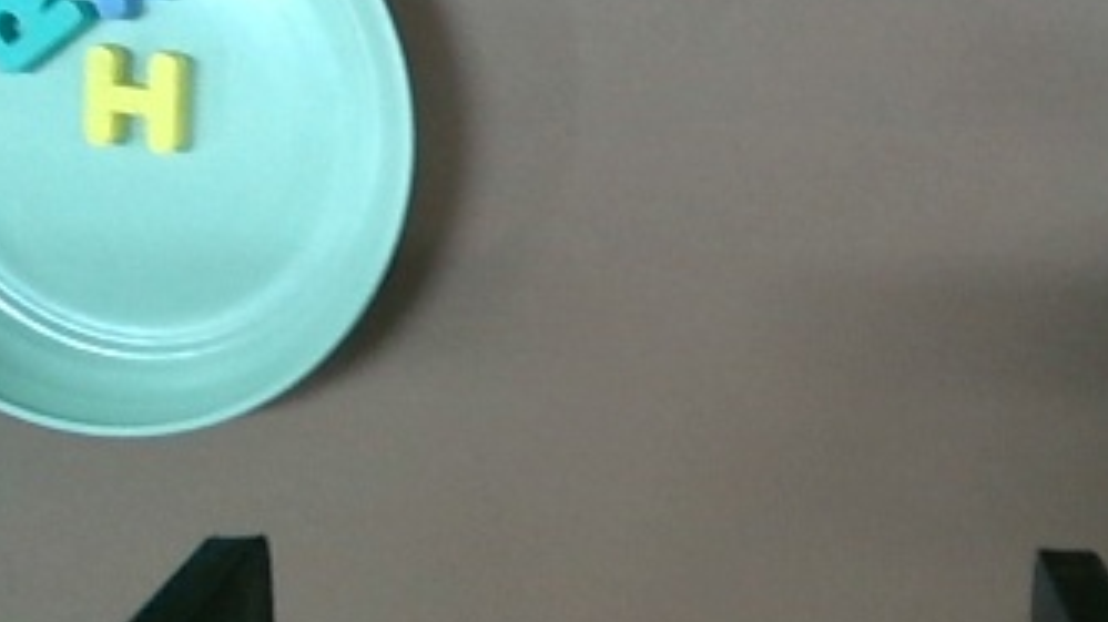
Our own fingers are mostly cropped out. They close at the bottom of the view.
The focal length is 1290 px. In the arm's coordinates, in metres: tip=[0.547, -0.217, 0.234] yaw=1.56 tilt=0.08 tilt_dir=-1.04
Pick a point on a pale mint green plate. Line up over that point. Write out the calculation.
Pale mint green plate: pixel (121, 291)
Where the gripper would land: (757, 222)
Error right in the image ≈ -0.207 m
Error up in the image ≈ -0.021 m
Image right, in the arm's axes = (cos(yaw), sin(yaw)) = (cos(1.56), sin(1.56)) = (0.011, 1.000)
Image up, in the arm's axes = (-sin(yaw), cos(yaw)) = (-1.000, 0.011)
Move = error right × image right + error up × image up = -0.207 × (0.011, 1.000) + (-0.021) × (-1.000, 0.011) = (0.019, -0.207) m
New position = tip + move = (0.547, -0.217) + (0.019, -0.207) = (0.566, -0.424) m
Length of the move = √(0.019² + (-0.207)²) = 0.208 m
Lined up already (within 0.02 m)? 0.208 ≥ 0.02, so no
